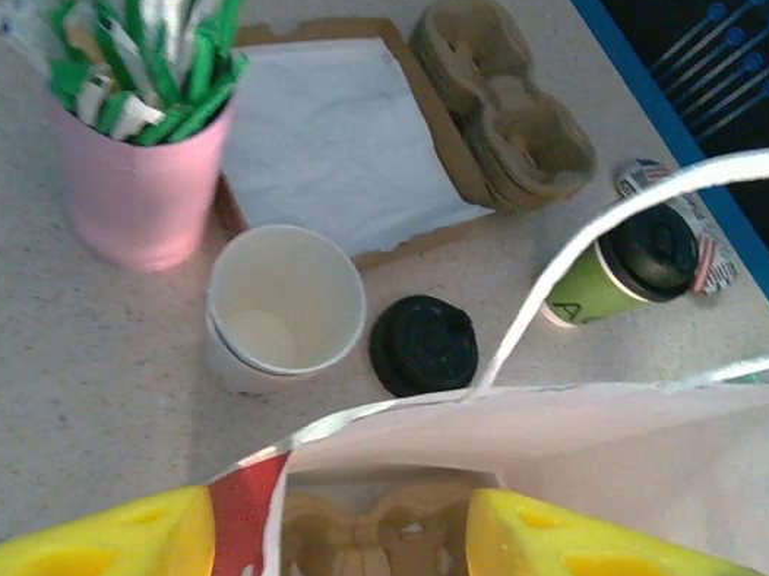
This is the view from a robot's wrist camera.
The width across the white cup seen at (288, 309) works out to 8.9cm.
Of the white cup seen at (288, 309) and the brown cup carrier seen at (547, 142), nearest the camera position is the white cup.
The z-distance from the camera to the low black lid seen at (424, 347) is 43.9cm.
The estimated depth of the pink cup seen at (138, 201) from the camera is 33.1cm.
